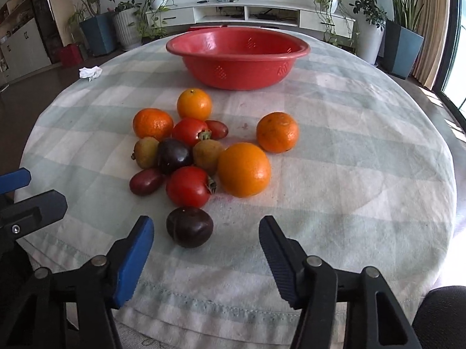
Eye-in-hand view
For my lab report, what is the width of the dark plum at (189, 231), in inches? Roughly is fine.
Answer:
Roughly 1 inch
Depth-wise, which is further back, the crumpled white tissue at (90, 72) or the red perforated basket at (233, 73)?
Answer:
The crumpled white tissue
what's the real distance the dark plum at (189, 231) to the red perforated basket at (233, 73)
(in inches) Roughly is fine.
Answer:
Roughly 7 inches
How far does the dark plum at (189, 231) lie from the point of view of this shot, in inches? Roughly is fine.
Answer:
Roughly 5 inches
